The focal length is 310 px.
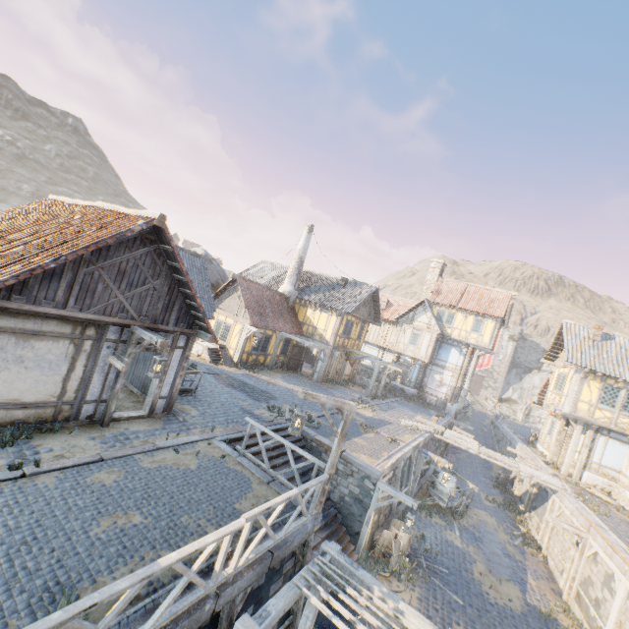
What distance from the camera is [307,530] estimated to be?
746cm

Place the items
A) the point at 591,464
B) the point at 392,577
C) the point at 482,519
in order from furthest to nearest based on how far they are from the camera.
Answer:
the point at 591,464
the point at 482,519
the point at 392,577

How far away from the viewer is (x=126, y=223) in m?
7.89

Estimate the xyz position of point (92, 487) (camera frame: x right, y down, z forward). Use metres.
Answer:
(-4.59, 3.59, 6.52)

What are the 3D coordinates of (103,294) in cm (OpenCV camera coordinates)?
(-534, -51, 796)

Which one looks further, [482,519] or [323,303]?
[323,303]

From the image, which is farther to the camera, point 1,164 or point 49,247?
point 1,164

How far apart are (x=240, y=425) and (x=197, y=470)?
3.70 m

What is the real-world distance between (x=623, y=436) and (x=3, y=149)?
104858mm

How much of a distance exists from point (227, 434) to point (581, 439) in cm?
2365

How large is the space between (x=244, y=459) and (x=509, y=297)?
97.3 feet

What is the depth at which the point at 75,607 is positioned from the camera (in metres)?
3.24

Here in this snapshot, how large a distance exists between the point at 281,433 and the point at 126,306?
25.2 ft

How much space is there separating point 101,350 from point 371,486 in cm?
1025

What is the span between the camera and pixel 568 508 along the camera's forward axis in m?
15.4

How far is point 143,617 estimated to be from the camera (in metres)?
4.43

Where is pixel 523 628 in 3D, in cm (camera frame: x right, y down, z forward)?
(732, 1101, 1102)

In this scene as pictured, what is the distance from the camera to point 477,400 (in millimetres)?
50812

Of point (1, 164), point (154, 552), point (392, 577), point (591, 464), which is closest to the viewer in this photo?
point (154, 552)

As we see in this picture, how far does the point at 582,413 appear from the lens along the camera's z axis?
19.4 m

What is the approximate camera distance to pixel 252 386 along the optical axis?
17500 millimetres

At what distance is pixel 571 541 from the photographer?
1345 cm

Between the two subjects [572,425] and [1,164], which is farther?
[1,164]
